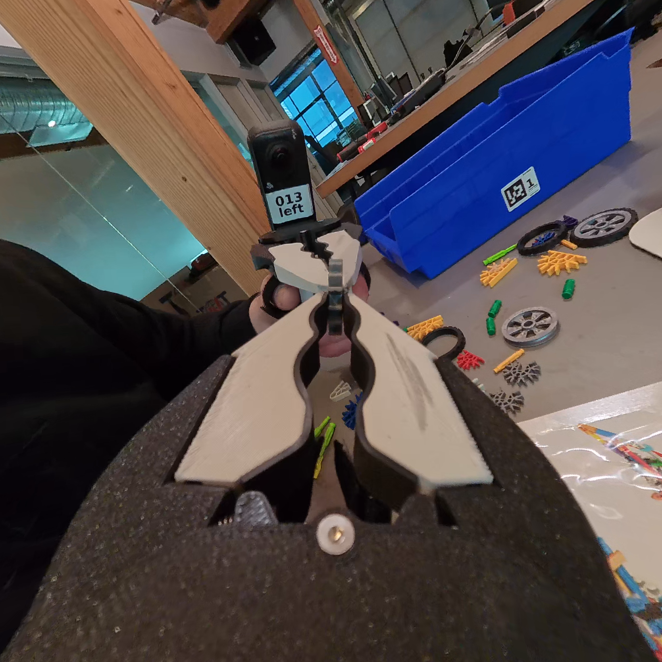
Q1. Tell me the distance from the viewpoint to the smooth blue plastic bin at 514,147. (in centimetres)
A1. ~32.7 centimeters

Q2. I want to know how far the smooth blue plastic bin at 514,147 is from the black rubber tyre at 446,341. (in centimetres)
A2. ~22.1 centimeters

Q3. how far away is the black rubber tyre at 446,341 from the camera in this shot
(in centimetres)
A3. ~29.0 centimeters

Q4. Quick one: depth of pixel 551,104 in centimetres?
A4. ~31.2 centimeters

